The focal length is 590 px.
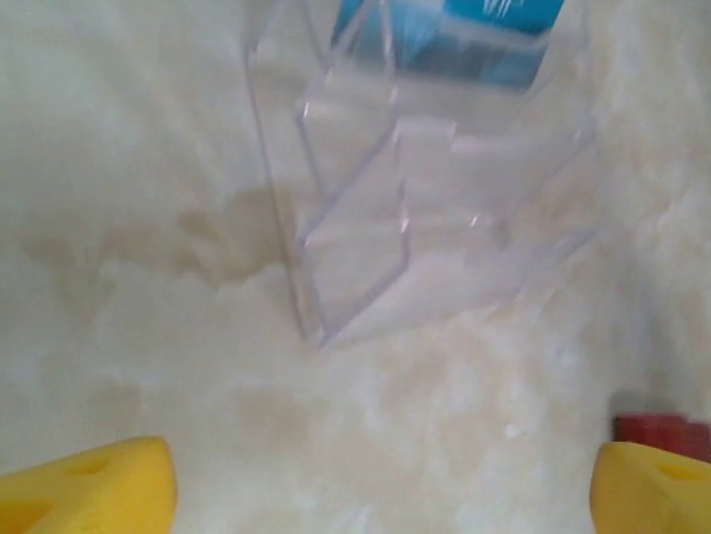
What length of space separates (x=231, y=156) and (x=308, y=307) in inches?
1.94

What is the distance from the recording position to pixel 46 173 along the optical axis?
5.40 inches

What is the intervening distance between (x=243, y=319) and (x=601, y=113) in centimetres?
25.8

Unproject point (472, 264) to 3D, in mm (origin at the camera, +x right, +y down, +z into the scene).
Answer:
(46, -1, 227)

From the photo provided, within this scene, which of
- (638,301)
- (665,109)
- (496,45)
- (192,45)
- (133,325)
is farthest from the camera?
(665,109)

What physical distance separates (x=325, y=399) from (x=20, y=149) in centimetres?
10.2

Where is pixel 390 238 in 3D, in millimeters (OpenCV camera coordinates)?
(12, -10, 201)

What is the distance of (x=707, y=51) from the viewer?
483 mm

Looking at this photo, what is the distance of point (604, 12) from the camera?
1.181 feet

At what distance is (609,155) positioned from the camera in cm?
32.3

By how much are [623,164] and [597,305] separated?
100 mm

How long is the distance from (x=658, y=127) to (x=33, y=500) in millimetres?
406

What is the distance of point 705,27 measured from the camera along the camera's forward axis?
493mm

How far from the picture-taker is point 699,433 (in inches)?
11.00

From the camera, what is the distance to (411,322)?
0.660 ft

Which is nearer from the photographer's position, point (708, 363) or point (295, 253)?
point (295, 253)

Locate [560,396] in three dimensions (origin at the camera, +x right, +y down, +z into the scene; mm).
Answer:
(88, 55, 248)

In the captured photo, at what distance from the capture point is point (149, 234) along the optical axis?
150 mm

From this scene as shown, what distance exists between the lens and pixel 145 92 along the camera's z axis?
0.156 metres

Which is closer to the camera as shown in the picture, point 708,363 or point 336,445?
point 336,445

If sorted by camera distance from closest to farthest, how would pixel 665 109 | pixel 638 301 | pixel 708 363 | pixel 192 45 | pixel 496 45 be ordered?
pixel 192 45 → pixel 496 45 → pixel 638 301 → pixel 708 363 → pixel 665 109

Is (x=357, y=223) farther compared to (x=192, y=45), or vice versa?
(x=357, y=223)
